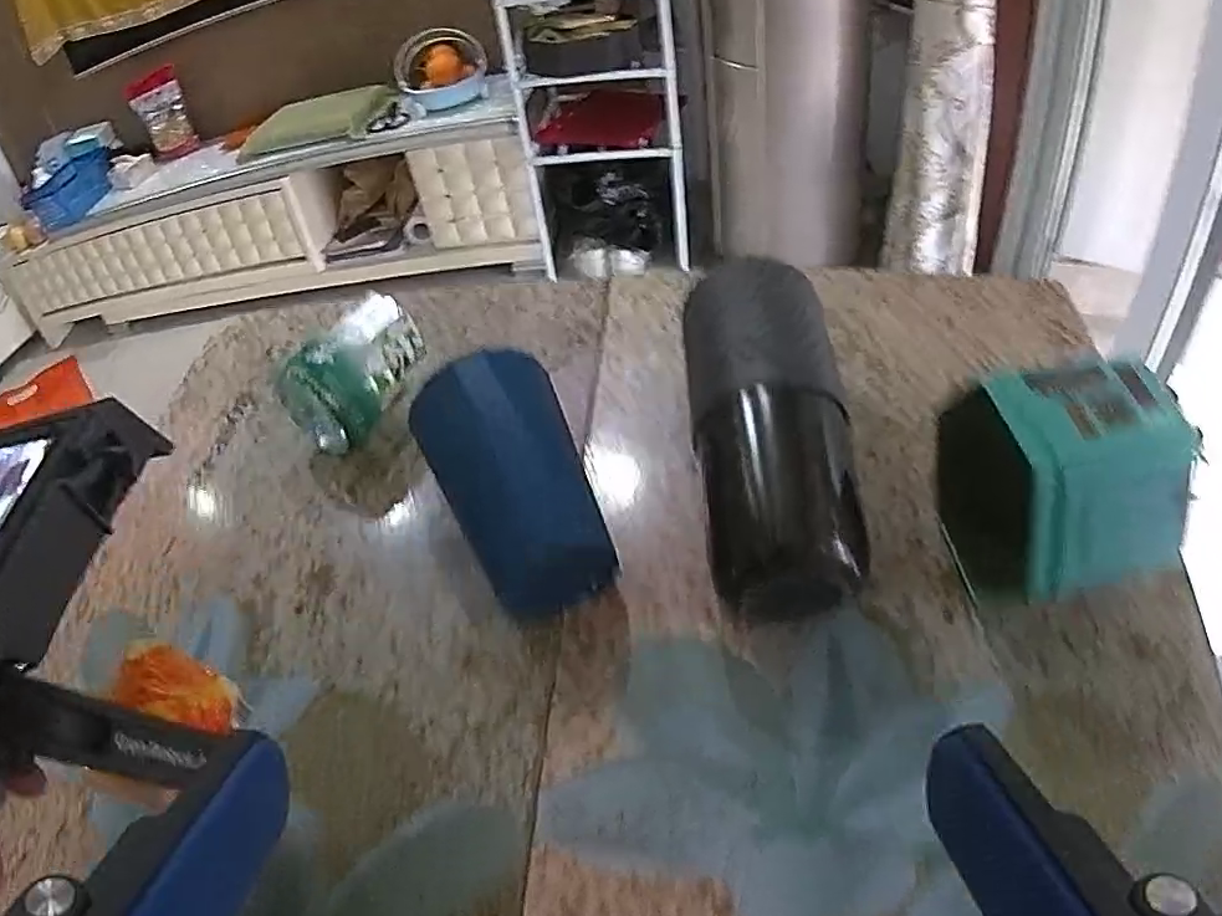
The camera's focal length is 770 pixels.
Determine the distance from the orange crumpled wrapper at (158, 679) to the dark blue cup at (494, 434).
17.4 cm or so.

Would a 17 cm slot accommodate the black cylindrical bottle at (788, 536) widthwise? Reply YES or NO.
YES.

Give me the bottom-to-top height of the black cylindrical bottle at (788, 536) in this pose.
It's 7.7 cm tall.

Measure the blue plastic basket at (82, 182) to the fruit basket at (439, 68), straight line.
It's about 111.7 cm.

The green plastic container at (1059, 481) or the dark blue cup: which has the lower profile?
The dark blue cup is less tall.

